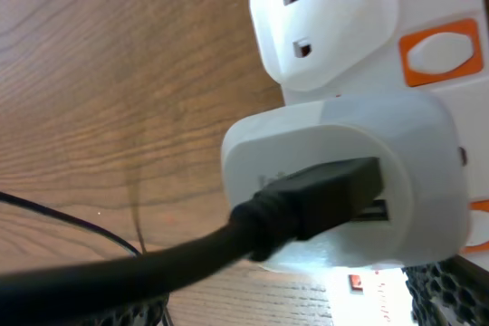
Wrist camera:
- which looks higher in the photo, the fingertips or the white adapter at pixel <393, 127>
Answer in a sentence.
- In the photo, the white adapter at pixel <393, 127> appears higher than the fingertips.
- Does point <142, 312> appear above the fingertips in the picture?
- No.
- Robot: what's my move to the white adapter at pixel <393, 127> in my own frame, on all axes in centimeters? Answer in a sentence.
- You'd move 2.7 centimetres right, 5.0 centimetres up and 0.8 centimetres back.
